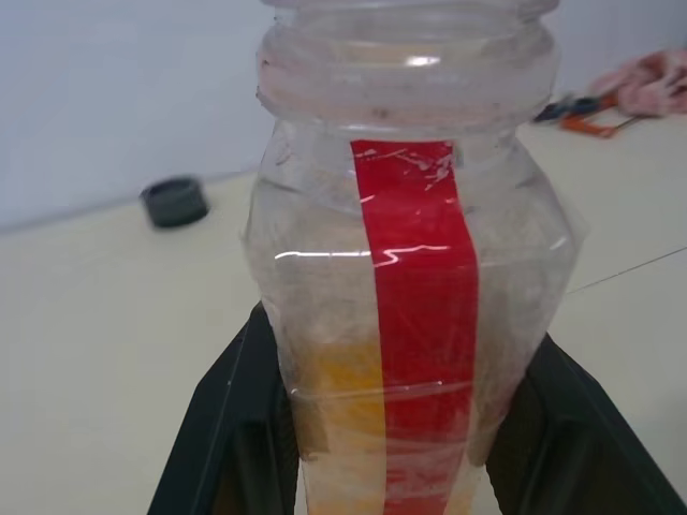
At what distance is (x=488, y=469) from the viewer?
0.071 meters

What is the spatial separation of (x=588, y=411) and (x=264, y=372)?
0.157 ft

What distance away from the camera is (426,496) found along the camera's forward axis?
0.228 ft

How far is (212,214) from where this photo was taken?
1.473 feet

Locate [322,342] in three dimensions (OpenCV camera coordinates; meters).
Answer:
(-0.003, 0.012, 0.061)

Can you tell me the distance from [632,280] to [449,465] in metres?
0.278

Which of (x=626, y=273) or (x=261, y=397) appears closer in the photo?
(x=261, y=397)

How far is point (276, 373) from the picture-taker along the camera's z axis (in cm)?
6.4

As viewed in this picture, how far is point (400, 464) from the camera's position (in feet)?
0.215

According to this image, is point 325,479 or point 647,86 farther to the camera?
point 647,86

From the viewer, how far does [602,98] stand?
1.962 ft

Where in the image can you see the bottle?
(413,289)

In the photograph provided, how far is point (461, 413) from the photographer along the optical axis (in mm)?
63

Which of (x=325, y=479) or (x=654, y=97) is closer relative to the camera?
(x=325, y=479)

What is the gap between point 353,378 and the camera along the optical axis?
0.200 feet

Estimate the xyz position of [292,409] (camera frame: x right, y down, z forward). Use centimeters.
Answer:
(-0.8, 2.3, 6.6)
